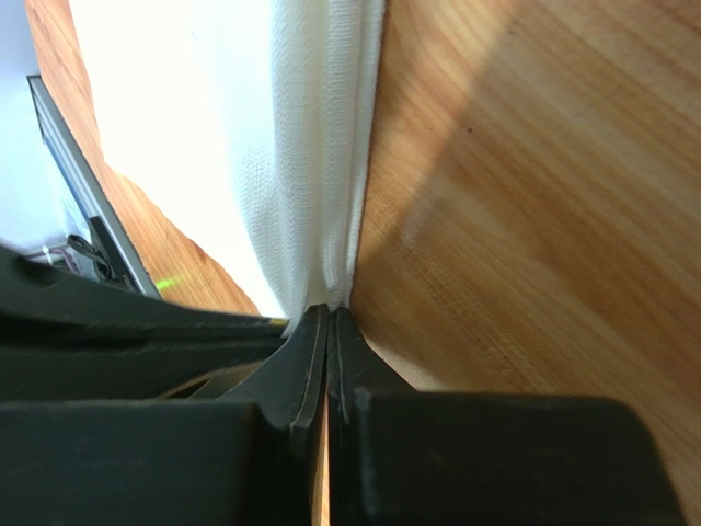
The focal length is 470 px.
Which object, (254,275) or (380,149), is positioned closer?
(380,149)

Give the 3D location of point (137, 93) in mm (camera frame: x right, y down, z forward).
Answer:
(-105, -83, 225)

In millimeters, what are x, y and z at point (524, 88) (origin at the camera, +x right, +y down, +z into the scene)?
(30, -30, 82)

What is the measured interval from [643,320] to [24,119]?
0.67 m

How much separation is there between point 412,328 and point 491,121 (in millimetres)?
60

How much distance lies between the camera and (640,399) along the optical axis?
0.09 m

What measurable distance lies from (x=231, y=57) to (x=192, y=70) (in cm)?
4.3

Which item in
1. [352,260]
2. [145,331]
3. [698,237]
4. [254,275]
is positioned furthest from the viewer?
[254,275]

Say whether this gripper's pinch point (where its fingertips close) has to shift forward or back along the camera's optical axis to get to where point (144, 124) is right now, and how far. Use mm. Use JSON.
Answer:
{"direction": "forward", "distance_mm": 81}

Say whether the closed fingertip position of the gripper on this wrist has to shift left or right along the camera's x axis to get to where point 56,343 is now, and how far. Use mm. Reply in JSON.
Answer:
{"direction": "left", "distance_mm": 49}

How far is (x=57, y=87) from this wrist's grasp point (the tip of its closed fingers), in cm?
40.6

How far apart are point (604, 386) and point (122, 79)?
9.72 inches

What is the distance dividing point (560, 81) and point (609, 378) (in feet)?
0.17

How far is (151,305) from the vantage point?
111 millimetres

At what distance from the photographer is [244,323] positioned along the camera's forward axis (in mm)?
131

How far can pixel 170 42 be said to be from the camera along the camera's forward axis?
184mm

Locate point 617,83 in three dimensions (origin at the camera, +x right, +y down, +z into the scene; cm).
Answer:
(3.9, -2.7, 7.1)

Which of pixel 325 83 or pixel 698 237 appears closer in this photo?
pixel 698 237

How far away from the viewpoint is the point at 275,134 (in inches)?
4.77

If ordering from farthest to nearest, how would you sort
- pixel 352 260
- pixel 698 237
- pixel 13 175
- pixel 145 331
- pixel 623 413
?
1. pixel 13 175
2. pixel 352 260
3. pixel 145 331
4. pixel 698 237
5. pixel 623 413

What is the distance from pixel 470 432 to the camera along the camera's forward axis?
0.03 metres

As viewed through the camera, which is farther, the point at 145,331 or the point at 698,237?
the point at 145,331

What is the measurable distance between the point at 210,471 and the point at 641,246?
7.3 cm

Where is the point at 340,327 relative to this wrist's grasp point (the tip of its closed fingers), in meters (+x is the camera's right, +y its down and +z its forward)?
(0.005, 0.000, -0.027)

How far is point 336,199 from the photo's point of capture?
124 mm

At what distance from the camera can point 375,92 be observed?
109 millimetres

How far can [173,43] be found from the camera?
7.17 inches
